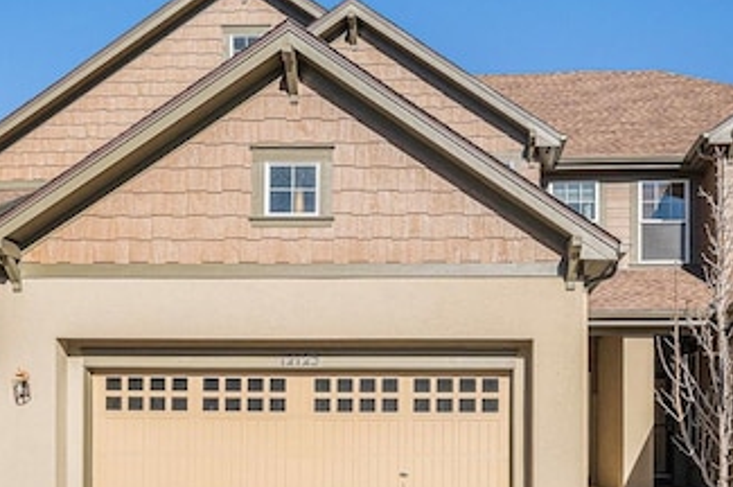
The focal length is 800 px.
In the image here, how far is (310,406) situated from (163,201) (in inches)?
130

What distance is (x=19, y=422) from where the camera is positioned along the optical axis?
34.4 ft

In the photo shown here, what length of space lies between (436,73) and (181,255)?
6.58 meters

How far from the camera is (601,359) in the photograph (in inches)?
607

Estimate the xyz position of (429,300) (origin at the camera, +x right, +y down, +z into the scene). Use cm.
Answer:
(82, 74, 1022)

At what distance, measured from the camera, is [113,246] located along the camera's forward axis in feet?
35.3

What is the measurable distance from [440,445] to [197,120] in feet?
17.4

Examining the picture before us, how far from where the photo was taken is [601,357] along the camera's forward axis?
607 inches

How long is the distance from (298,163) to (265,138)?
0.55 m

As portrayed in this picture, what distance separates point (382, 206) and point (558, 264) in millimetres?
2385

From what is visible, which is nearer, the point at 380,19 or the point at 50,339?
the point at 50,339

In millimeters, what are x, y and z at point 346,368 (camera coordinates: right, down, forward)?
(-260, 1667, 10562)

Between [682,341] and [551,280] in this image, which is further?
[682,341]

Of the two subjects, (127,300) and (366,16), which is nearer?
(127,300)

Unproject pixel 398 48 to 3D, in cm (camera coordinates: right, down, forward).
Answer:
(62, -360, 1524)

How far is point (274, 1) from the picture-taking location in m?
16.3

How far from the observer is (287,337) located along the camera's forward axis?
10.4 metres

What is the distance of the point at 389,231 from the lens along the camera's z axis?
10420mm

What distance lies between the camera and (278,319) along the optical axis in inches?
413

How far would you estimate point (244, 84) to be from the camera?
10798mm

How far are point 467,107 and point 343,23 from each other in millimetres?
2767
